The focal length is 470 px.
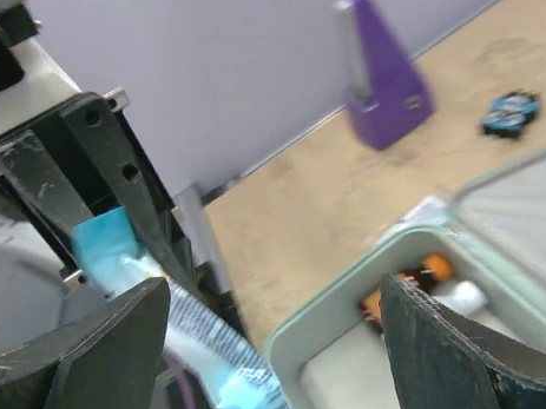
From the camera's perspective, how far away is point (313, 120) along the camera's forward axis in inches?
32.76

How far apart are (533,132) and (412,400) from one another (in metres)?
0.545

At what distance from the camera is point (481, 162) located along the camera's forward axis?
0.569 metres

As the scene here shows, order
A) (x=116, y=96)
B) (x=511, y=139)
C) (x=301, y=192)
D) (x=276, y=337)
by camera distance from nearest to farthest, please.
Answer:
(x=116, y=96)
(x=276, y=337)
(x=511, y=139)
(x=301, y=192)

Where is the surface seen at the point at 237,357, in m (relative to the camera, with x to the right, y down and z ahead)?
(-0.015, 0.066, 0.197)

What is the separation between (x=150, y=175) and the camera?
0.781 ft

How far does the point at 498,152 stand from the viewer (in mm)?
566

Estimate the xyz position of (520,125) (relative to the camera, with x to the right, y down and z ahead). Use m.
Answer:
(0.297, -0.094, 0.557)

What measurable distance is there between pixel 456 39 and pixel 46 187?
69.9cm

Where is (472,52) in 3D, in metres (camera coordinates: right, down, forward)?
(0.298, -0.227, 0.702)

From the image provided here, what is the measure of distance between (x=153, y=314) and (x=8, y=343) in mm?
678

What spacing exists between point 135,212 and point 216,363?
81mm

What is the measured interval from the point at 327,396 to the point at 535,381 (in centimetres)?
45.7

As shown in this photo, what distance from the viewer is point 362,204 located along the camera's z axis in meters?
0.624

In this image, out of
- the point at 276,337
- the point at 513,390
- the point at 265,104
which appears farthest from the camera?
the point at 265,104

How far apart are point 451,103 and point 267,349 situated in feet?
1.427

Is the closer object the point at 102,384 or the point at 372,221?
the point at 102,384

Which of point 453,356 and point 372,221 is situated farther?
point 372,221

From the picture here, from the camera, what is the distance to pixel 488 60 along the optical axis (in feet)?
2.210

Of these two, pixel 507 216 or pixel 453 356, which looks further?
pixel 507 216

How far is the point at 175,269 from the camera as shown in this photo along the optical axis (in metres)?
0.213

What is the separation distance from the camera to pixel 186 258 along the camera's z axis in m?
0.228

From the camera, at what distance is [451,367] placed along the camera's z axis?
8.7cm
